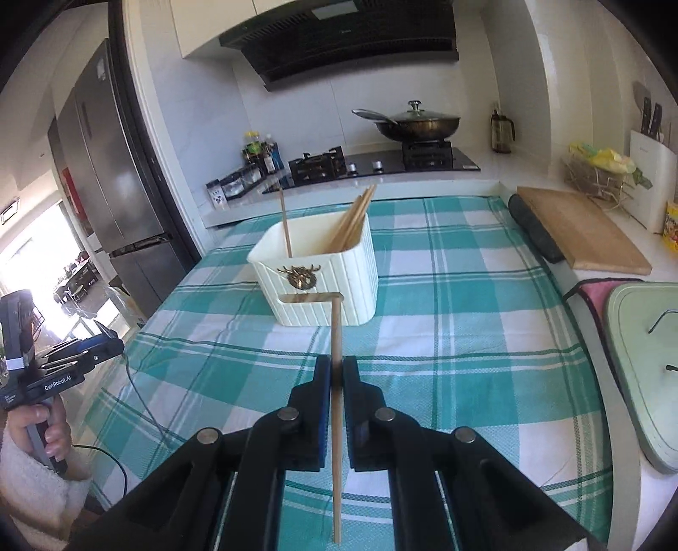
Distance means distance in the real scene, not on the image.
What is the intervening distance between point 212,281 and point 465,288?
54.3 centimetres

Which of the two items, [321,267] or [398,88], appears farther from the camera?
[398,88]

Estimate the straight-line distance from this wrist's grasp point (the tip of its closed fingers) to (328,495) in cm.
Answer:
17.7

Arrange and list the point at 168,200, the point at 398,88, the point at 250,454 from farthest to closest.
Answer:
the point at 398,88
the point at 168,200
the point at 250,454

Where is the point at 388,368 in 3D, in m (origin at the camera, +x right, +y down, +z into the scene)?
(0.066, 0.091, 0.304)

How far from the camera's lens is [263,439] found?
6.0cm

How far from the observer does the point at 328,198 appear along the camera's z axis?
733 millimetres

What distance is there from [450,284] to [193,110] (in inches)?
43.68

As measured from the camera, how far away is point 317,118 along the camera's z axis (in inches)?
41.32

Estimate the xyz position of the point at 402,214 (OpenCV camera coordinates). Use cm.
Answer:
(16.9, -19.6, 61.4)

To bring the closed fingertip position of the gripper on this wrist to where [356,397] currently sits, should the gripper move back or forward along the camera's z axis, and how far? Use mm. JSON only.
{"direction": "back", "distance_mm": 48}

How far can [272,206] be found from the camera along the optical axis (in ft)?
2.611

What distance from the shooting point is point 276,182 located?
950 millimetres

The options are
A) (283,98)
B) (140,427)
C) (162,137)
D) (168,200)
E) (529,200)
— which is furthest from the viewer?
(283,98)

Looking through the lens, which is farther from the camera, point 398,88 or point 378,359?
point 398,88

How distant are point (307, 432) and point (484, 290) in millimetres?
380

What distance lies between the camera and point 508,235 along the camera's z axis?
445 mm

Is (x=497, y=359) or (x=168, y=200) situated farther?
(x=168, y=200)

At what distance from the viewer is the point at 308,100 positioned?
99.6 cm

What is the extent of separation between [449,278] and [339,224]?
0.200 m

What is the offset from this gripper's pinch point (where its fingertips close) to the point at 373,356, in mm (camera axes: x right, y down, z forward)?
(49, 44, 194)

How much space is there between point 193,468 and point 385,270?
17.30 inches

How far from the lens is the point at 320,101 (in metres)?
0.990

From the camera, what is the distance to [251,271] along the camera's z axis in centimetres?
56.5

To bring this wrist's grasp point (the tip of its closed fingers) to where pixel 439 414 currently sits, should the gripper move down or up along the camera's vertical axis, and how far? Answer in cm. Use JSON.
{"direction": "down", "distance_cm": 9.3}

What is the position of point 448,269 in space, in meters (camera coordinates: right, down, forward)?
(0.198, -0.041, 0.419)

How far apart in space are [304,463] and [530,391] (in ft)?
0.947
